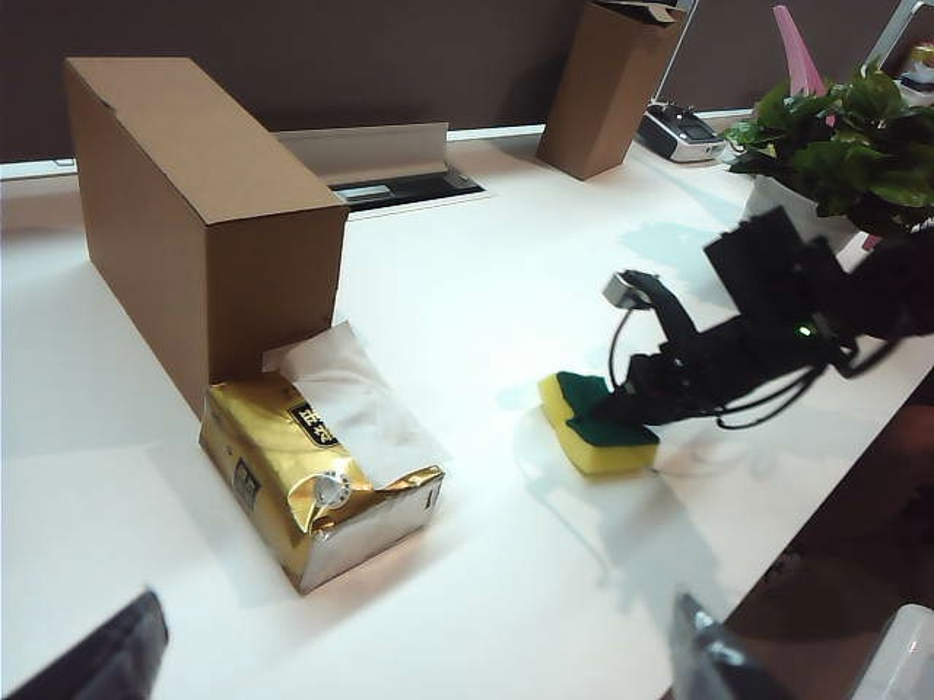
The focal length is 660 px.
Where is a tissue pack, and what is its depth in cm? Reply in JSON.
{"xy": [310, 499], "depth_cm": 38.3}
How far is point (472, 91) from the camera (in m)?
0.98
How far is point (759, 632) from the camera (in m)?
1.42
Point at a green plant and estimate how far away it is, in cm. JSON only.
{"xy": [851, 146], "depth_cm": 76.2}
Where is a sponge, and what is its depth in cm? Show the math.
Position in the image: (599, 445)
Endpoints: (548, 378), (633, 470)
Span in pixels = sqrt((633 - 548)**2 + (470 - 378)**2) = 125 px
Actual span ~ 10.5 cm
Depth = focal length * actual span / span in pixels = 660 * 10.5 / 125 = 55.4 cm
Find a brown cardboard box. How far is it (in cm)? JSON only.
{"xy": [215, 234], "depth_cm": 36.8}
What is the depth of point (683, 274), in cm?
89.2
